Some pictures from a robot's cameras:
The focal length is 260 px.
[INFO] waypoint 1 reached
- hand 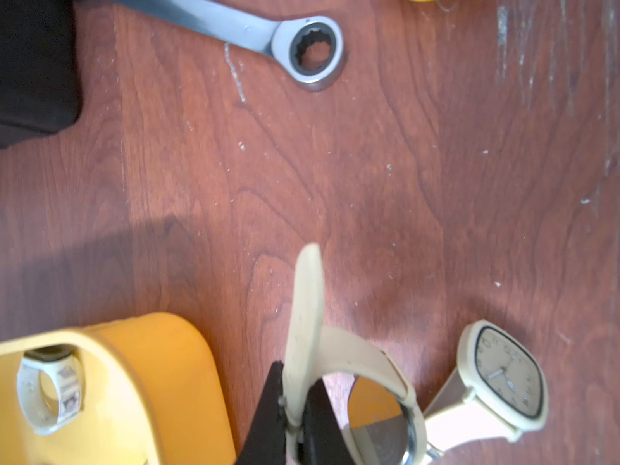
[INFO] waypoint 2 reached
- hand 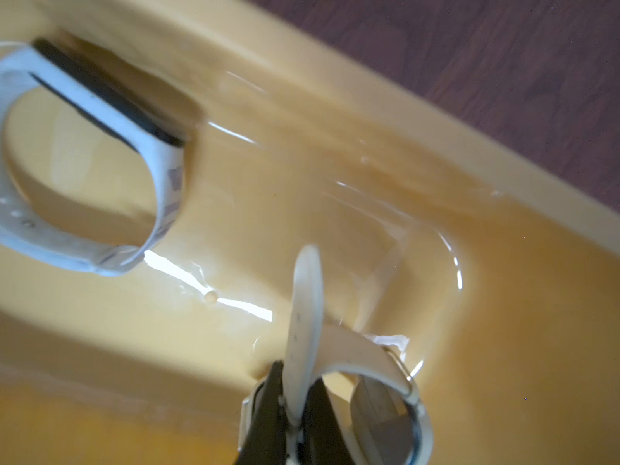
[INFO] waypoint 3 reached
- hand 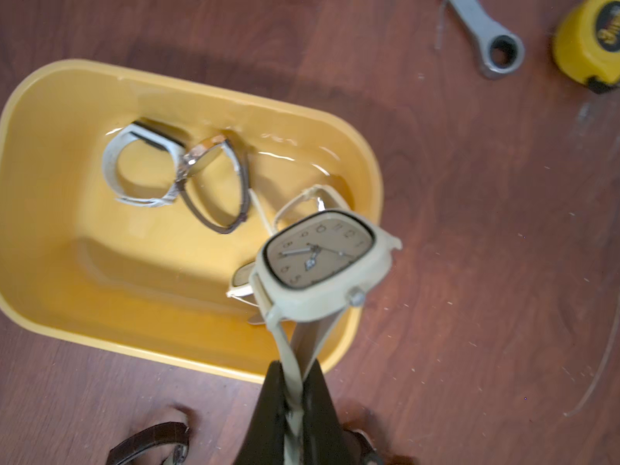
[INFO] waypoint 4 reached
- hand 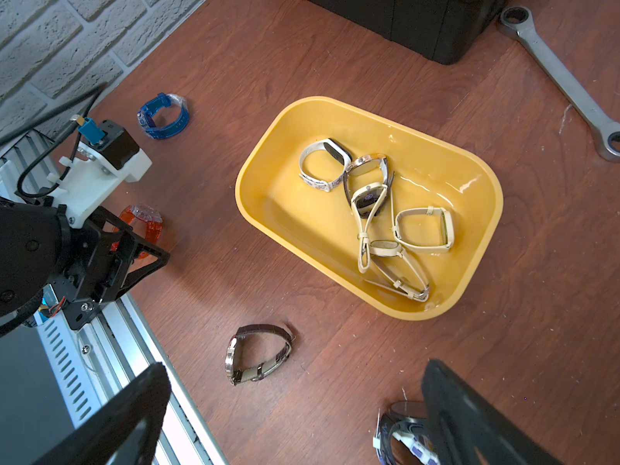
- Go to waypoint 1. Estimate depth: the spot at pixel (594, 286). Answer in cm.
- 11.9 centimeters
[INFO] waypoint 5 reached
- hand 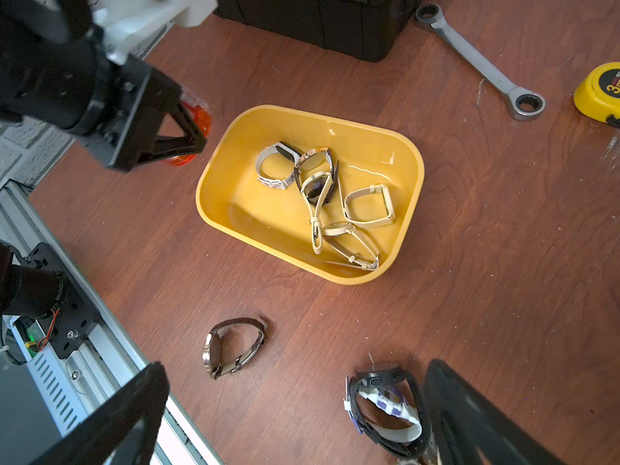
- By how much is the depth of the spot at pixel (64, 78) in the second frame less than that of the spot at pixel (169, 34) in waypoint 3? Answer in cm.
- 14.4 centimeters
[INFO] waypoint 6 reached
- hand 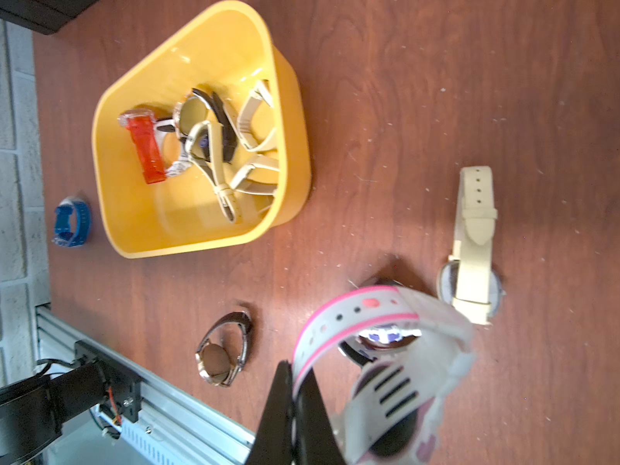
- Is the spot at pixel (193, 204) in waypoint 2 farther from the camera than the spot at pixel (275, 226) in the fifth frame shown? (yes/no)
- No
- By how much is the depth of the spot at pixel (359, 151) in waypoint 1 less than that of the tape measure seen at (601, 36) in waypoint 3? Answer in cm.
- 6.6 centimeters
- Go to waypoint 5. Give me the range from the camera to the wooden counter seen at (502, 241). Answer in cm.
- 29.0 centimeters
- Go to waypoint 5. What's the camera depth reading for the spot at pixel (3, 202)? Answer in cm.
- 47.3 centimeters
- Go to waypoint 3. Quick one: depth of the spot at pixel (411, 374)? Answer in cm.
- 24.0 centimeters
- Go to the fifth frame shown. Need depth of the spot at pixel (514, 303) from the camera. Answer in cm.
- 27.0 centimeters
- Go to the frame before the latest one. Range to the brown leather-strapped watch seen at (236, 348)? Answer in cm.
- 30.8 centimeters
